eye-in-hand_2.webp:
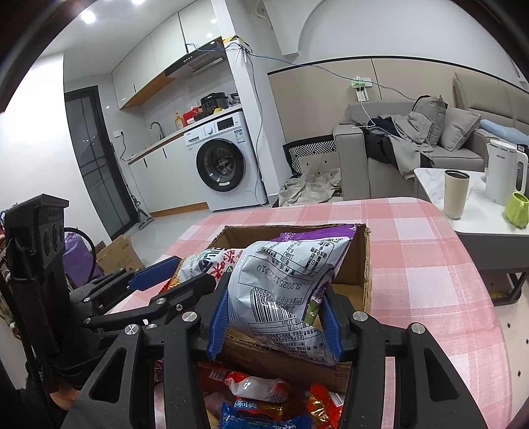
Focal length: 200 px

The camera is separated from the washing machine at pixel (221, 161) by 6 feet.
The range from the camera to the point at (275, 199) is 7 feet.
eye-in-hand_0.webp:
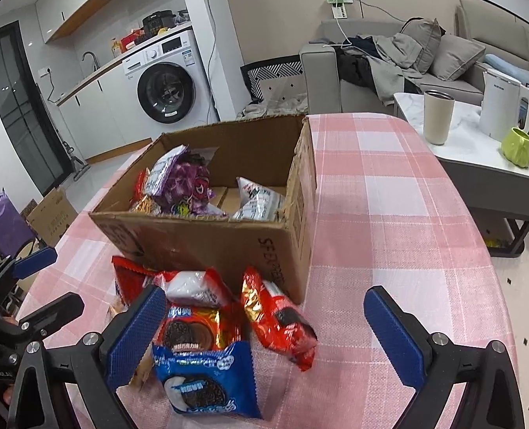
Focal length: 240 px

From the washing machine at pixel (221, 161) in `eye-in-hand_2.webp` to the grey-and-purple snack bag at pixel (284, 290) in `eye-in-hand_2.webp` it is 7 feet.
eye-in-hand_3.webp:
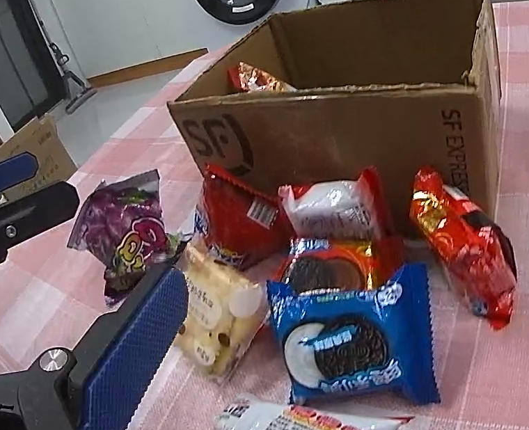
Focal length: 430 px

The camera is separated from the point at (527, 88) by 1 foot.
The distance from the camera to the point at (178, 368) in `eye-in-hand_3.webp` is 1 foot.
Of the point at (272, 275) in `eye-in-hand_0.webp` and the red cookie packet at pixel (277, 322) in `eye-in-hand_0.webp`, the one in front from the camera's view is the red cookie packet at pixel (277, 322) in `eye-in-hand_0.webp`.
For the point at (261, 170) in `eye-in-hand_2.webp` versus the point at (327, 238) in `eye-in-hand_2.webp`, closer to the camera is the point at (327, 238) in `eye-in-hand_2.webp`.
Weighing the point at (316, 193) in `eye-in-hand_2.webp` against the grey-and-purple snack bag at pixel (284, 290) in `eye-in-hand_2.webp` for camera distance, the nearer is the grey-and-purple snack bag at pixel (284, 290) in `eye-in-hand_2.webp`.
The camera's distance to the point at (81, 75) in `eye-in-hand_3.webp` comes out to 10 feet.
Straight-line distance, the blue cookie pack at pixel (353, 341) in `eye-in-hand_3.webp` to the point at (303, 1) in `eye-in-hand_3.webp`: 6 feet.
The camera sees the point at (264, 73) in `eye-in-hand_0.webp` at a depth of 6 feet.
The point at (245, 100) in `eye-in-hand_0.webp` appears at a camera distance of 7 feet.
